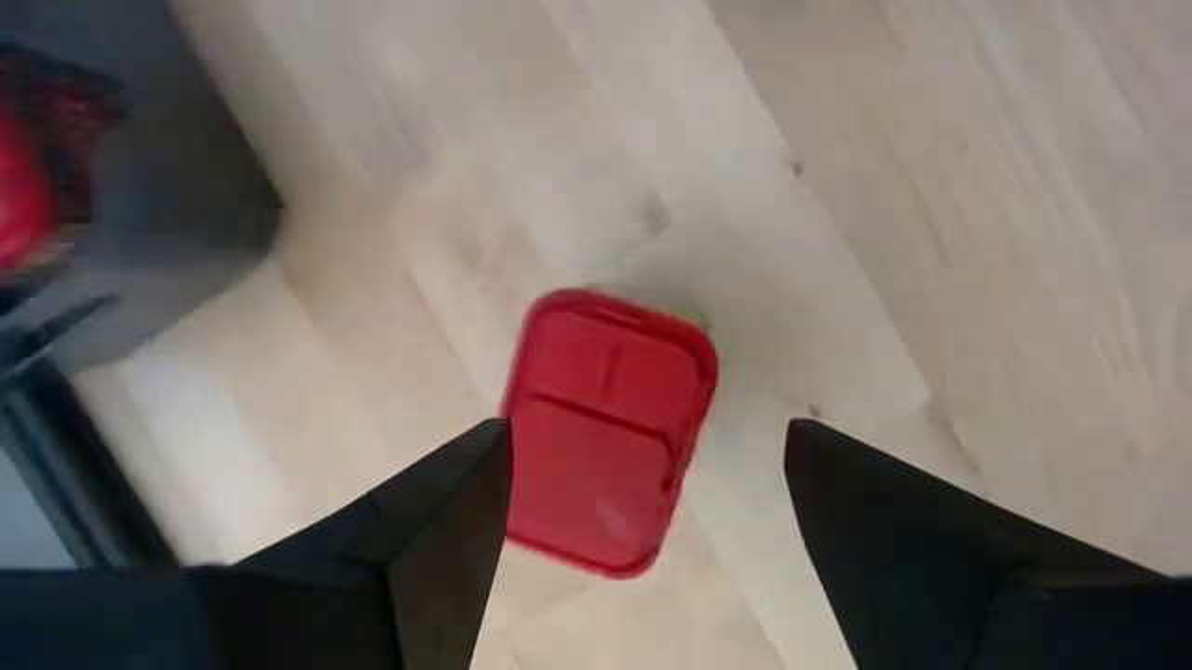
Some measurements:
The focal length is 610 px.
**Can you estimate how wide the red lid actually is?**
4.6 cm.

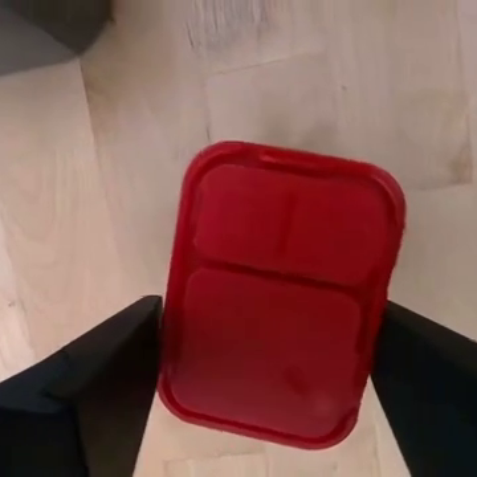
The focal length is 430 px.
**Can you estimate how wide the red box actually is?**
4.6 cm.

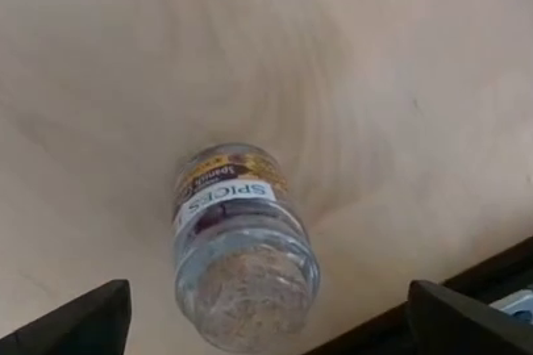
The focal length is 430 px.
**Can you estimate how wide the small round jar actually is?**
3.6 cm.

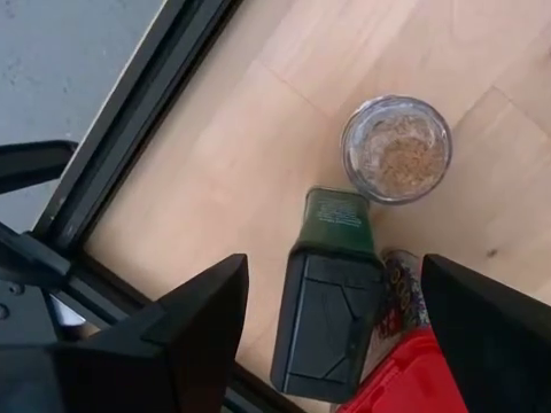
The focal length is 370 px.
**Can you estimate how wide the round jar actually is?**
3.8 cm.

